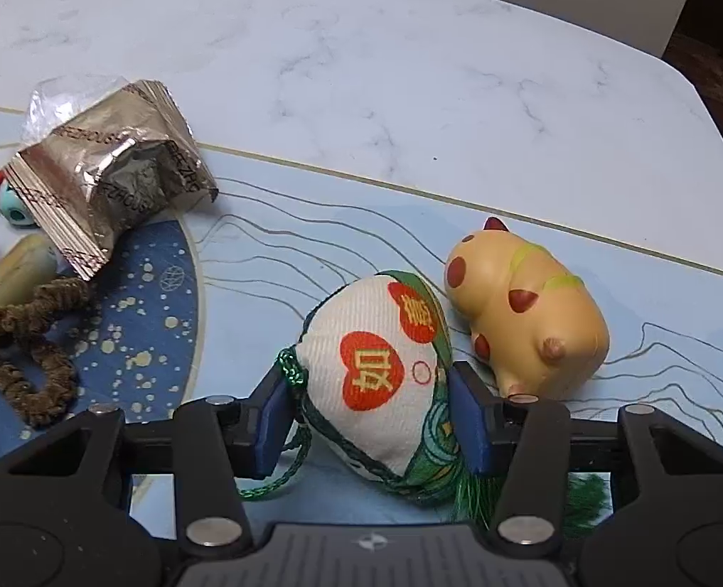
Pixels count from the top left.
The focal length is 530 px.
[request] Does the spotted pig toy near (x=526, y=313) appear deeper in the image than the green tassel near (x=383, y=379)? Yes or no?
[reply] yes
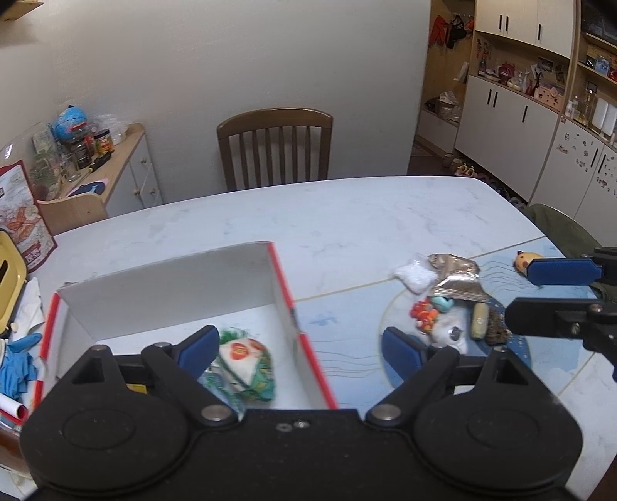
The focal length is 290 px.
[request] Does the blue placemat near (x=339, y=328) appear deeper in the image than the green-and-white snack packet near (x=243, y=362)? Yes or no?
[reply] yes
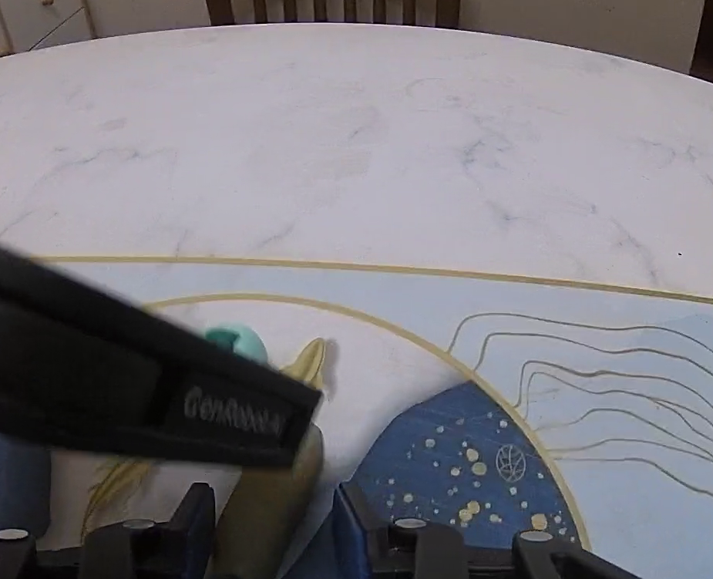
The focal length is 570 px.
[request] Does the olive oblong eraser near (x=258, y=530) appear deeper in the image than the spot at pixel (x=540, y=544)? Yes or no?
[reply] yes
